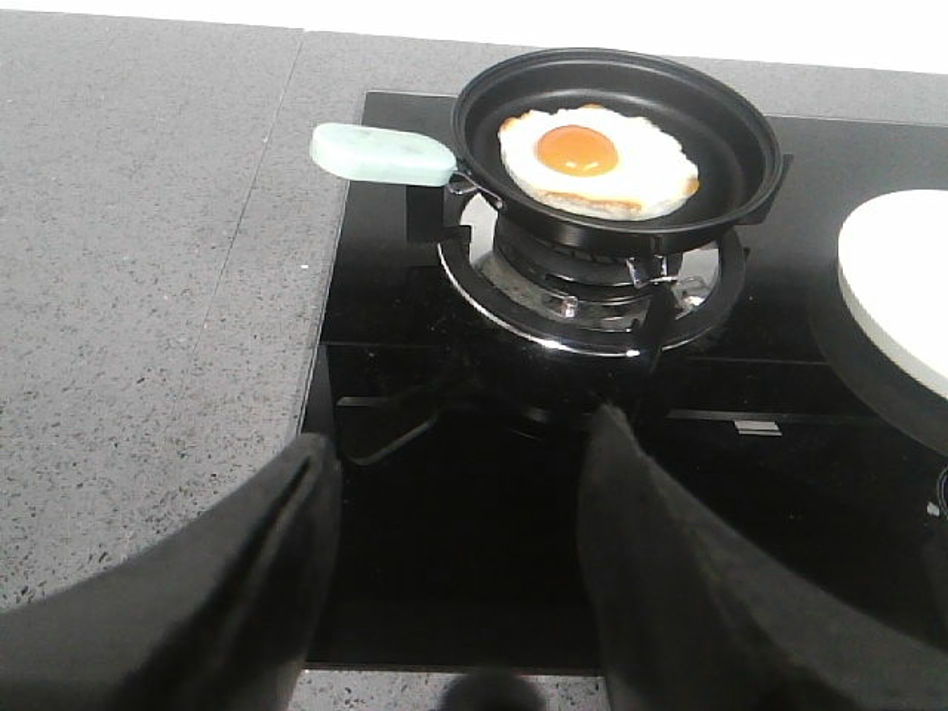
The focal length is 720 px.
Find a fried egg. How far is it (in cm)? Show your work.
Pixel: (594, 162)
Endpoints: (499, 142), (698, 181)
Size in pixels = sqrt((698 - 499)^2 + (181 - 142)^2) = 203 px
Real size ≈ 10.4 cm
Distance from the camera = focal length * real size / size in pixels = 720 * 10.4 / 203 = 36.9 cm
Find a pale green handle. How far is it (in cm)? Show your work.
Pixel: (366, 154)
Endpoints: (311, 147), (456, 163)
Size in pixels = sqrt((456 - 311)^2 + (163 - 147)^2) = 146 px
Real size ≈ 6.3 cm
Distance from the camera = focal length * real size / size in pixels = 720 * 6.3 / 146 = 31.1 cm
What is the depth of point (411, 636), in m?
0.275
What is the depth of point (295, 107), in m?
0.536
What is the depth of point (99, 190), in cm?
45.3
